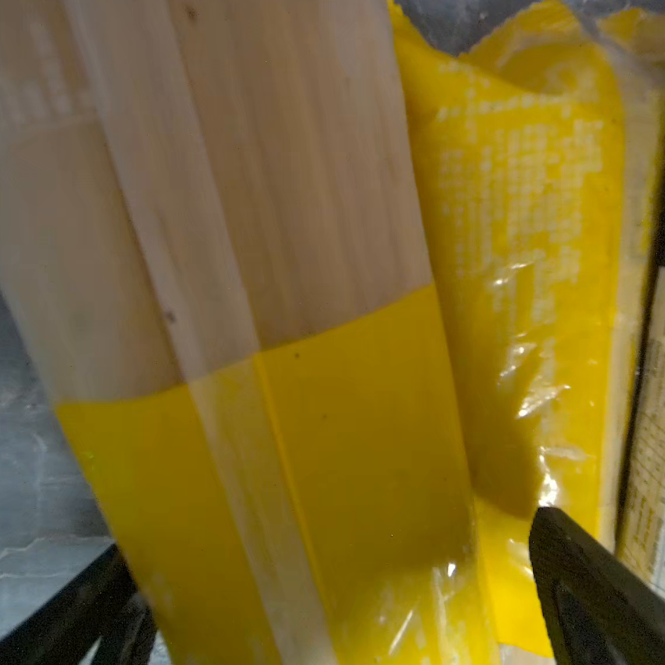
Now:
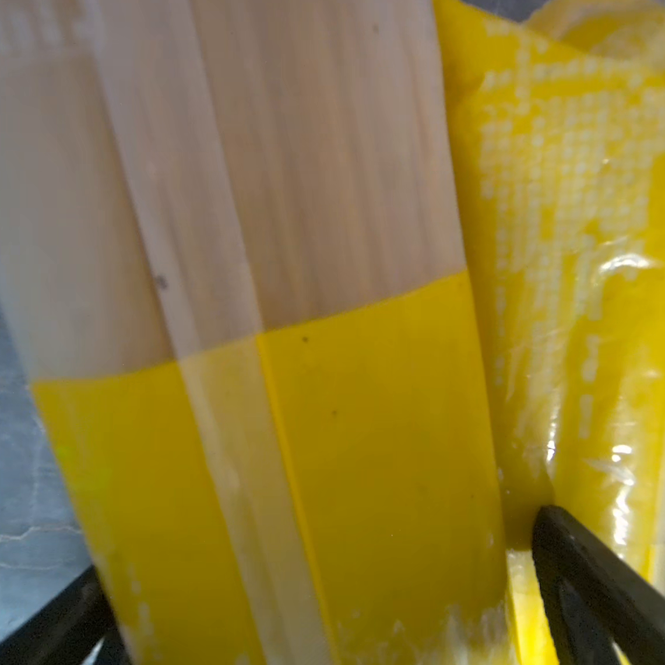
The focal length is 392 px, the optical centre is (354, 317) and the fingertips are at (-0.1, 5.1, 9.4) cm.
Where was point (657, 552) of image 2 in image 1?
[602, 513]
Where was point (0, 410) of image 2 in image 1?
[1, 431]
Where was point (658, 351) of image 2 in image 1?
[595, 342]
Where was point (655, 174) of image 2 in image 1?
[585, 192]
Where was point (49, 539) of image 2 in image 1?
[54, 548]
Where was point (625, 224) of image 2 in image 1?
[566, 236]
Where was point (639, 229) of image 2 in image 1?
[577, 240]
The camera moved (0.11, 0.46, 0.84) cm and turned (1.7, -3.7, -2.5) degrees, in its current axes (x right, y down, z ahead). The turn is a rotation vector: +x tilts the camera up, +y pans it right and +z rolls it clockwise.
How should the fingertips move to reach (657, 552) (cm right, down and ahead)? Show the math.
In image 1: (602, 513)
Lens distortion: small
Corrected for the turn = (602, 513) rotated by (-1.7, 3.7, 2.5) degrees = (634, 549)
Disparity in x = 634 - 657 = -23 px
Pixels from centre = 634 - 354 = 280 px
Depth = (focal length * move right - pixels from centre * move ahead) / disparity = (392 * 0.11 - 280 * 0.84) / (-23) = (43.12 - 235.2) / (-23) = -192.08 / (-23) = 8.4 cm
Right of the camera: about 6.5 cm
Down from the camera: about 4.7 cm
Offset = (right, down, depth) - fingertips = (6.5, 4.7, 8.4) - (-0.1, 5.1, 9.4) = (6.6, -0.4, -1.0) cm
Between the fingers? no
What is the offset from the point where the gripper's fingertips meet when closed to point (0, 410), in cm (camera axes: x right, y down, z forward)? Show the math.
In image 1: (1, 431)
Lens distortion: small
Corrected for the turn = (1, 431) rotated by (-1.7, 3.7, 2.5) degrees = (37, 423)
Disparity in x = 37 - 0 = 37 px
Pixels from centre = 37 - 354 = -317 px
Depth = (focal length * move right - pixels from centre * move ahead) / disparity = (392 * 0.11 - (-317) * 0.84) / 37 = (43.12 - (-266.28)) / 37 = 309.4 / 37 = 8.4 cm
Right of the camera = (x - centre x) * depth / focal length = (0 - 354) * 8.4 / 392 = -7.6 cm
Down from the camera = (y - centre y) * depth / focal length = (410 - 317) * 8.4 / 392 = 2.0 cm
Offset = (right, down, depth) - fingertips = (-7.6, 2.0, 8.4) - (-0.1, 5.1, 9.4) = (-7.5, -3.1, -1.0) cm
Between the fingers? no
